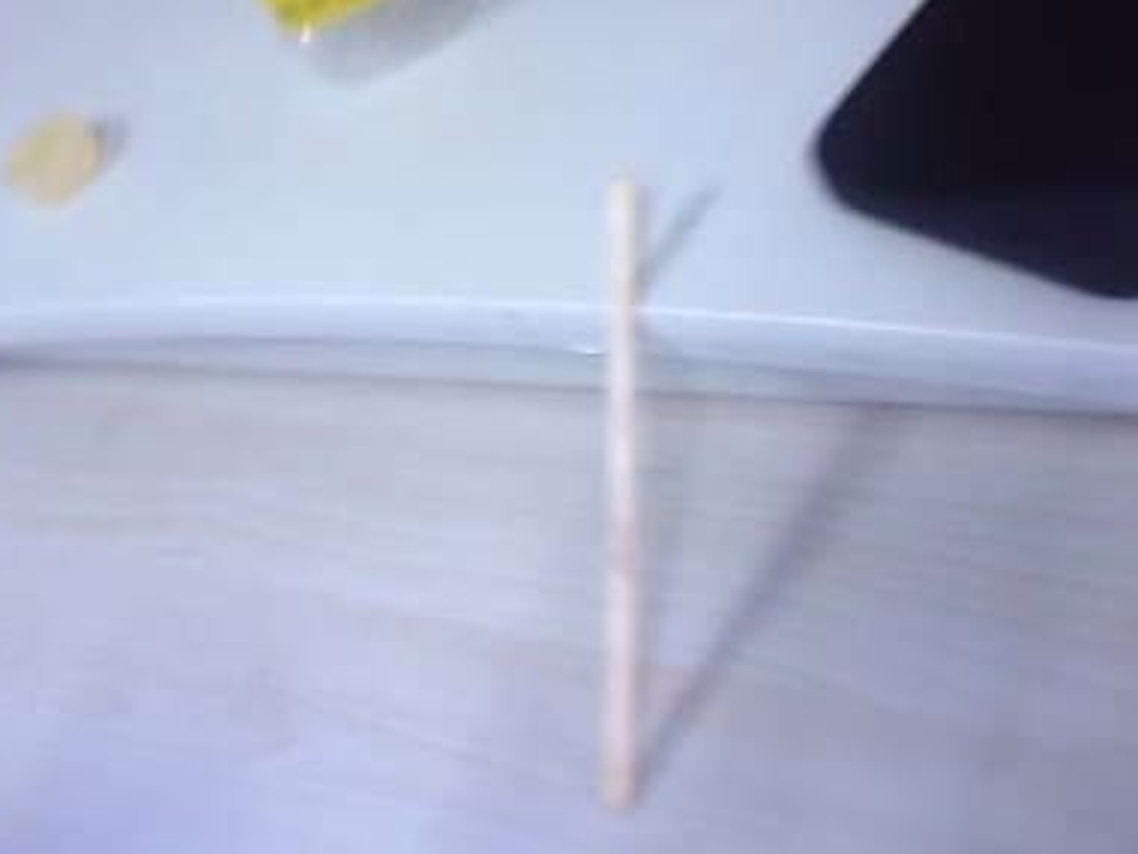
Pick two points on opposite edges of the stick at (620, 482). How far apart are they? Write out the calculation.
Actual size ≈ 14.1 cm
Endpoints: (619, 807), (622, 178)
Size in the image = √((622 − 619)² + (807 − 178)²) = 629 px
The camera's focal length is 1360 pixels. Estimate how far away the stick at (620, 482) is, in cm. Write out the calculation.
Depth = focal length × actual size / size in the image = 1360 × 14.1 / 629 = 30.5 cm
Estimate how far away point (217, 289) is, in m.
0.38
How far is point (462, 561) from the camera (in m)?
0.36
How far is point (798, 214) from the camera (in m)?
0.28
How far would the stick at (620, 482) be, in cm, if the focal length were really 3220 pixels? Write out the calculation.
Depth = focal length × actual size / size in the image = 3220 × 14.1 / 629 = 72.2 cm
